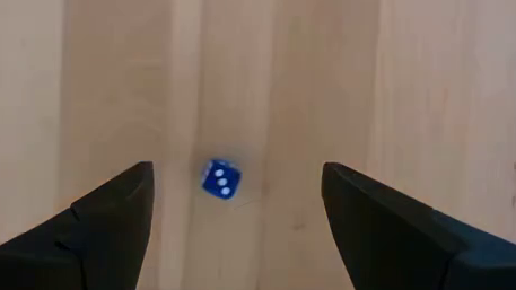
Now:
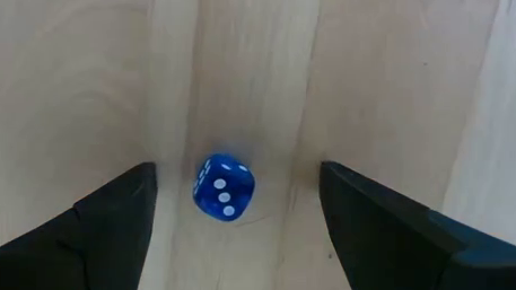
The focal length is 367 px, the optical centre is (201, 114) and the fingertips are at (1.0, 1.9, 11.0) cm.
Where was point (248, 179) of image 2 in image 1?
[237, 170]
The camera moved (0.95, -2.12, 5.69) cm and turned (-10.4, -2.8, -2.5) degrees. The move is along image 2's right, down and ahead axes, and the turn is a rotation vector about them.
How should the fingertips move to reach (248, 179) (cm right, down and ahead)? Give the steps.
Match in image 1: (237, 170)
Lens distortion: small
Corrected for the turn = (237, 170) rotated by (10.4, 2.8, 2.5) degrees = (254, 105)
Disparity in y = 105 - 179 = -74 px
Pixels from centre = 105 - 114 = -9 px
Depth = (focal length * move down - pixels from centre * move ahead) / disparity = (367 * (-2.12) - (-9) * 5.69) / (-74) = (-778.04 - (-51.21)) / (-74) = -726.83 / (-74) = 9.8 cm
Right of the camera = (x - centre x) * depth / focal length = (248 - 201) * 9.8 / 367 = 1.3 cm
Down from the camera = (y - centre y) * depth / focal length = (179 - 114) * 9.8 / 367 = 1.7 cm
Offset = (right, down, depth) - fingertips = (1.3, 1.7, 9.8) - (1.0, 1.9, 11.0) = (0.3, -0.2, -1.2) cm
Would the fingertips close on that exact spot? yes
